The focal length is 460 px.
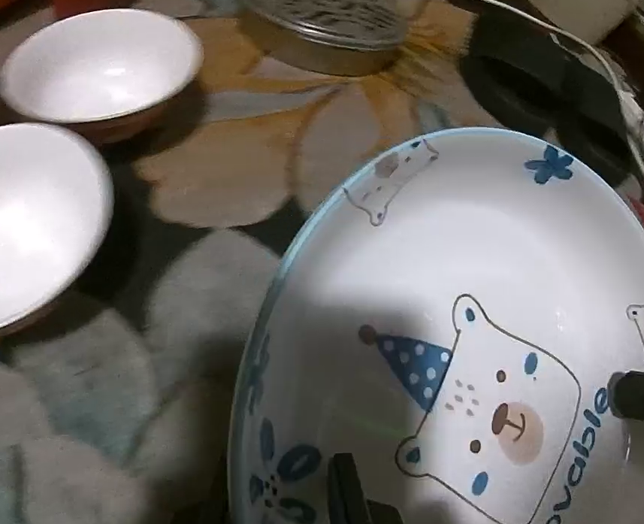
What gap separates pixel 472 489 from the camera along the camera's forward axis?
0.132 m

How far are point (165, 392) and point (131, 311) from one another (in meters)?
0.043

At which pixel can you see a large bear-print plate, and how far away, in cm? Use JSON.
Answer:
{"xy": [445, 316], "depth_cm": 14.1}

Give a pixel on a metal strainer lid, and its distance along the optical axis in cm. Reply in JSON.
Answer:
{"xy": [325, 13], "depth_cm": 32.0}

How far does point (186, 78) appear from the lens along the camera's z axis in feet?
0.731

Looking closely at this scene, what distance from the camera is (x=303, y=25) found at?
30.1 cm

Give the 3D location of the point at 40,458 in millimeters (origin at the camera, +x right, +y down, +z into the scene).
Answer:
(-122, 80, 159)

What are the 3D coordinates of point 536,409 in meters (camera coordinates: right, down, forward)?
(0.078, 0.049, 0.147)

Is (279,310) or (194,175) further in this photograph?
(194,175)

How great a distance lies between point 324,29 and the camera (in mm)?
303

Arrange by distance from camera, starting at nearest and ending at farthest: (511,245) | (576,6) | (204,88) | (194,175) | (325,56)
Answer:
(511,245), (194,175), (204,88), (325,56), (576,6)

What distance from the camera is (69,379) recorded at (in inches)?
7.08

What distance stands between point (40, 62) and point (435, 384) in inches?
10.64

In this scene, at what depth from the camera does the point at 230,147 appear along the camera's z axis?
27.1 cm

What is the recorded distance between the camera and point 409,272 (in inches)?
5.37

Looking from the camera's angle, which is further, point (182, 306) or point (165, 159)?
point (165, 159)

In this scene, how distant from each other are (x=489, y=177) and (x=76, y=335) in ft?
0.603

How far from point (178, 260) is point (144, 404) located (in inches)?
2.92

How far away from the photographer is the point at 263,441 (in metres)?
0.100
